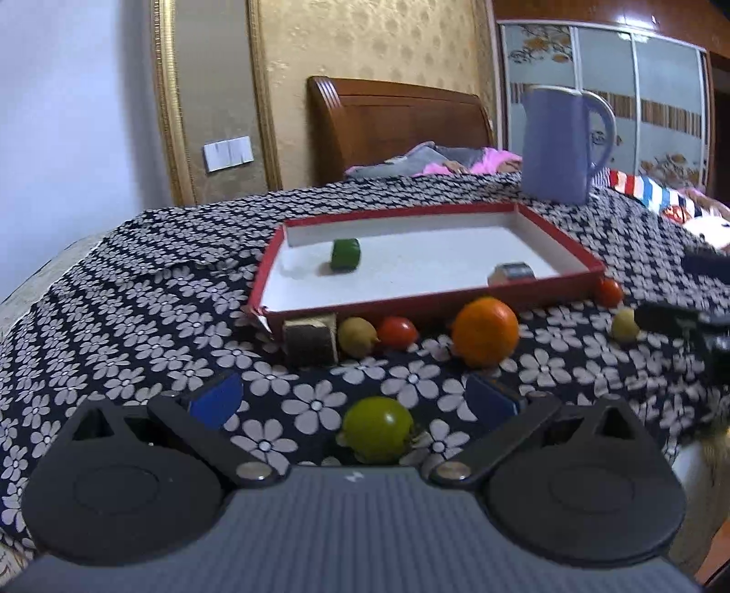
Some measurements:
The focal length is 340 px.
Operator: Compared to 1.3 cm, is the yellow-green fruit @ column 356, row 334 wider?
1) No
2) Yes
Robot: 2
Operator: closest to cam between the blue jug and the green fruit @ column 376, row 427?
1) the blue jug
2) the green fruit
Robot: 2
Operator: Which of these two is further from the camera: the yellow-green fruit @ column 356, row 334, the bed headboard?
1) the yellow-green fruit
2) the bed headboard
Robot: 2
Operator: What's the spatial distance between the yellow-green fruit @ column 356, row 334 and the green fruit @ column 376, row 427?
1) 6 cm
2) 13 cm
3) 9 cm
Robot: 3
